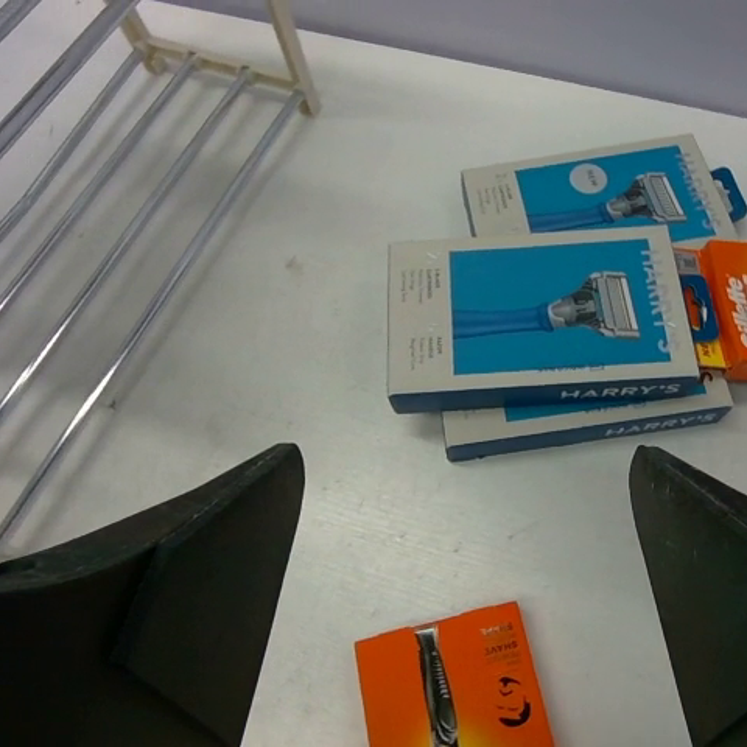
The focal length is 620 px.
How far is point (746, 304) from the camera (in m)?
0.406
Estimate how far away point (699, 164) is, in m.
0.475
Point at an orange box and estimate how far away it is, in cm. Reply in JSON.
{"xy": [447, 683], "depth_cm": 34.4}
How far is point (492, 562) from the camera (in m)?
0.394
